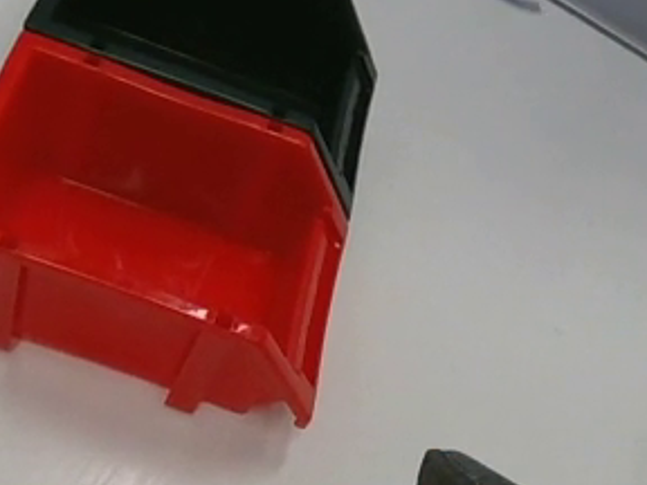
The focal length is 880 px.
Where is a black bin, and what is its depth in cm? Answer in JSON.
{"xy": [243, 25], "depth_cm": 49.5}
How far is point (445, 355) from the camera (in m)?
0.47
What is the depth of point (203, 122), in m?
0.40
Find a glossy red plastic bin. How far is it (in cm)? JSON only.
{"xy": [144, 227], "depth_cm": 45.4}
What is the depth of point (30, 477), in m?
0.38
